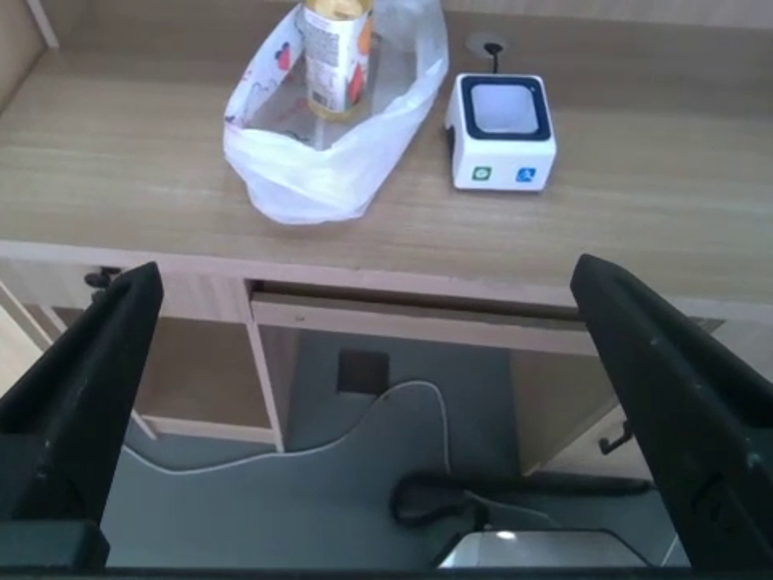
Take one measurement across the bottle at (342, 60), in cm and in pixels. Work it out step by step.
Physical size ≈ 6.9 cm
Edge pixels: (306, 60), (369, 60)
Size in pixels = 369 − 306 = 63 px
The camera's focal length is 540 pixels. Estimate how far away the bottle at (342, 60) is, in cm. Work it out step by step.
Depth = focal length × physical size ÷ size in pixels = 540 × 6.9 ÷ 63 = 59.1 cm
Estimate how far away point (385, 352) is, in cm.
126.8
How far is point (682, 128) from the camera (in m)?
0.628
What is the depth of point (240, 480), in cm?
111.1
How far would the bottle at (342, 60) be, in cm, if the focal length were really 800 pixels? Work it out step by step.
Depth = focal length × physical size ÷ size in pixels = 800 × 6.9 ÷ 63 = 87.6 cm
